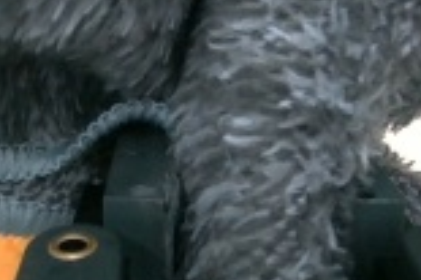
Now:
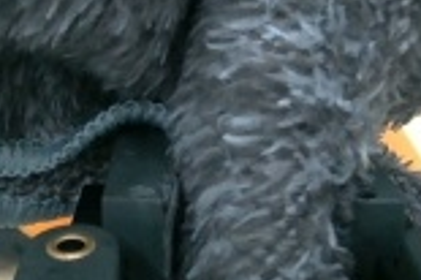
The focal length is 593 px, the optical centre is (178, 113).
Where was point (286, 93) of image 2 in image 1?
moved
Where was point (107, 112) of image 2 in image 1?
moved
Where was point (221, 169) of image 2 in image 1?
moved
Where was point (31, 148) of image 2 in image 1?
moved
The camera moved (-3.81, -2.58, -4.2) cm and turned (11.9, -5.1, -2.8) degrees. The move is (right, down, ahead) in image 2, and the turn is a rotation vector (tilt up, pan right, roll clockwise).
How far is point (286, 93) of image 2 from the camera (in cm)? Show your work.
Same point in image 1: it moved, so can't triangulate
Estimated depth ≈ 7.4 cm
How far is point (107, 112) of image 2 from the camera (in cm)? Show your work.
Same point in image 1: it moved, so can't triangulate
Estimated depth ≈ 9.1 cm
